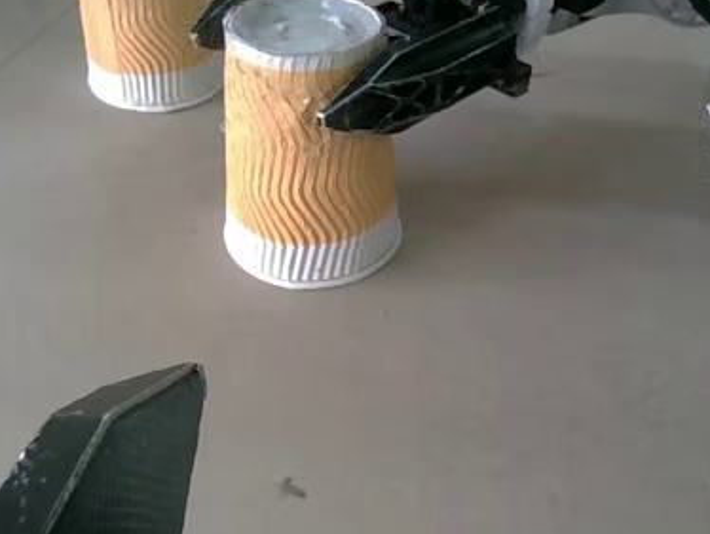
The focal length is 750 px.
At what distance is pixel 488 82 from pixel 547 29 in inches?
1.43

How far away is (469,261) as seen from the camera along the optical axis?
0.315 m

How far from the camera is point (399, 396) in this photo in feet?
0.839

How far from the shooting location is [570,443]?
0.788ft

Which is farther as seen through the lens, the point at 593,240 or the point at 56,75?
the point at 56,75

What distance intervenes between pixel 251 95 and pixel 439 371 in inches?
4.58

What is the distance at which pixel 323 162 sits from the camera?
27.6 centimetres

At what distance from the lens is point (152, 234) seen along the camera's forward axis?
32.4 centimetres

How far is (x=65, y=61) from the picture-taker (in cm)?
44.8

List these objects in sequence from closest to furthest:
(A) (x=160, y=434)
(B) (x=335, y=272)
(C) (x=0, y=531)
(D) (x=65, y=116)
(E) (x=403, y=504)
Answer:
(C) (x=0, y=531) → (A) (x=160, y=434) → (E) (x=403, y=504) → (B) (x=335, y=272) → (D) (x=65, y=116)

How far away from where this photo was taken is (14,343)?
27.6 centimetres

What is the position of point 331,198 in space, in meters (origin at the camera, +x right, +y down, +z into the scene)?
(-0.008, -0.025, 0.284)

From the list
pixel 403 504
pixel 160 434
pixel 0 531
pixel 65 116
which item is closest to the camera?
pixel 0 531

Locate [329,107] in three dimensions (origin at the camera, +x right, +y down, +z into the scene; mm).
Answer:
(-8, -54, 261)

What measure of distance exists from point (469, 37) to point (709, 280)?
0.470 feet

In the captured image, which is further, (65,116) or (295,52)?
(65,116)

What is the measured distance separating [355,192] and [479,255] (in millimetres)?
65

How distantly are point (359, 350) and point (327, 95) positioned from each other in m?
0.090

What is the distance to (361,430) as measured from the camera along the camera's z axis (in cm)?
24.4

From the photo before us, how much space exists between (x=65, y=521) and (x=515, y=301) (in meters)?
0.248

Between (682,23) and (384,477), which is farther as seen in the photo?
(682,23)

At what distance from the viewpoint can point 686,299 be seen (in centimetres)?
29.9

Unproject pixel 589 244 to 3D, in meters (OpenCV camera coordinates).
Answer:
(0.103, -0.010, 0.327)
